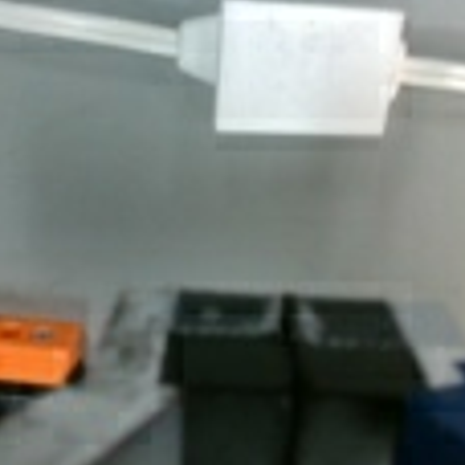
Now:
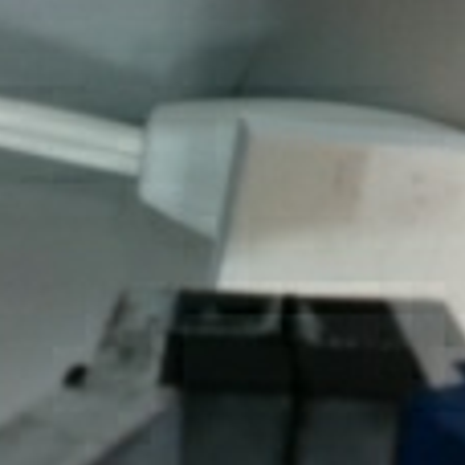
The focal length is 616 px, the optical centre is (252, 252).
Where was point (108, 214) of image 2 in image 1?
[162, 93]
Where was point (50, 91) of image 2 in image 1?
[129, 19]
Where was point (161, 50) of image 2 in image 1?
out of view
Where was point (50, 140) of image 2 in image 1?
[131, 38]
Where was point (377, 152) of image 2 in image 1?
[290, 10]
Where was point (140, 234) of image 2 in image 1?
[181, 105]
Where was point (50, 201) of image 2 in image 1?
[131, 88]
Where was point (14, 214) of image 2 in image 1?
[111, 97]
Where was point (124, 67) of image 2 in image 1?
[167, 1]
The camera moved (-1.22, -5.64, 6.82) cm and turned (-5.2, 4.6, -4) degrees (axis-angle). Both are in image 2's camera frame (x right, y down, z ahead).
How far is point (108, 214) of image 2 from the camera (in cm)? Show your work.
Match in image 1: (162, 93)
Lens distortion: small
Without the rotation = (162, 93) rotated by (5.2, -4.6, 4) degrees = (121, 21)
Parallax in y = 21 - 214 = -193 px
Pixels from centre = 21 - 252 = -231 px
Depth = (focal length * move down - pixels from centre * move ahead) / parallax = (616 * (-5.64) - (-231) * 6.82) / (-193) = (-3474.24 - (-1575.42)) / (-193) = -1898.82 / (-193) = 9.8 cm
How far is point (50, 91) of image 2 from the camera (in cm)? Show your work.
Match in image 1: (129, 19)
Lens distortion: small
Without the rotation = (129, 19) rotated by (5.2, -4.6, 4) degrees = (90, -63)
Parallax in y = -63 - 91 = -154 px
Pixels from centre = -63 - 252 = -315 px
Depth = (focal length * move down - pixels from centre * move ahead) / parallax = (616 * (-5.64) - (-315) * 6.82) / (-154) = (-3474.24 - (-2148.3)) / (-154) = -1325.94 / (-154) = 8.6 cm
